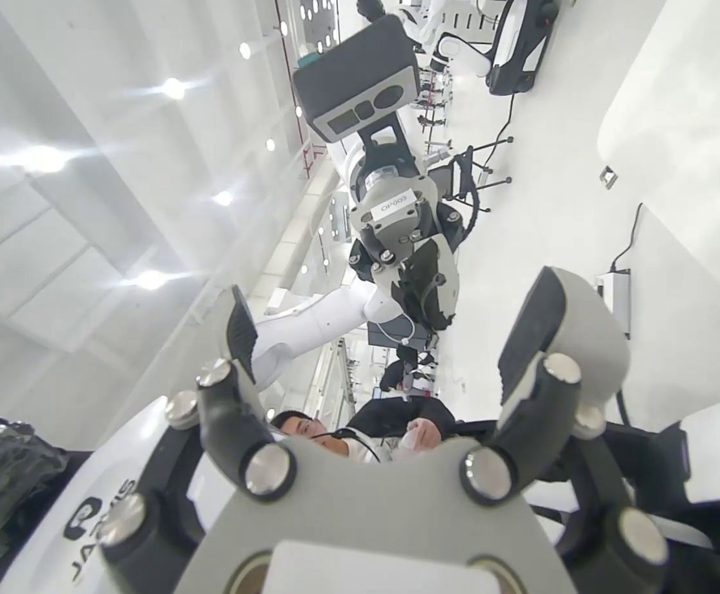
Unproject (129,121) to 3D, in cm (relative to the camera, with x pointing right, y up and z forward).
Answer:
(-310.3, 239.6, 390.2)

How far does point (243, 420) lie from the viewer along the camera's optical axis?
74 millimetres

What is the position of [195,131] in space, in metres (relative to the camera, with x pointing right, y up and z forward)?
(-2.737, 2.805, 4.745)

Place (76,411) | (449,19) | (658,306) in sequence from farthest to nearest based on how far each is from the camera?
(76,411) > (449,19) > (658,306)

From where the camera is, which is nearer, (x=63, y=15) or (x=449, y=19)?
(x=449, y=19)

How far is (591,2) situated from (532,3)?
19.68 inches

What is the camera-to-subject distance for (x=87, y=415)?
14.052 feet

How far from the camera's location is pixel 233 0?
15.675 feet

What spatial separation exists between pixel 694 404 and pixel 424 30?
276.9 cm

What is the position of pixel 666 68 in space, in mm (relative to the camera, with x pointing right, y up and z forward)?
(346, 258, 272)

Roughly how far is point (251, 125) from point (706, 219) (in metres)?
7.053

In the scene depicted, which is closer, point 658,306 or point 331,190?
point 658,306

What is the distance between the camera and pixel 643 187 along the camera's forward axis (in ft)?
0.984

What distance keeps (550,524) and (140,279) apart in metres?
5.441

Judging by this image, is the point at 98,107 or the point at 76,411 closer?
the point at 98,107

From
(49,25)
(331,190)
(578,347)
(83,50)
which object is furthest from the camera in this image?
(331,190)

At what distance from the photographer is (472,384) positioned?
2.987 meters

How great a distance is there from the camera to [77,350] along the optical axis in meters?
4.044

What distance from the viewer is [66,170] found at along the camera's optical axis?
11.502 ft

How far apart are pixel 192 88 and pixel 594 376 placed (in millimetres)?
6272

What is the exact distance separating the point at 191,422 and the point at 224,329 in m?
0.030

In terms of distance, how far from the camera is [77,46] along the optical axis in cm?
325.9

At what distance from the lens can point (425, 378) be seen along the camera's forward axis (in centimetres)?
530.9
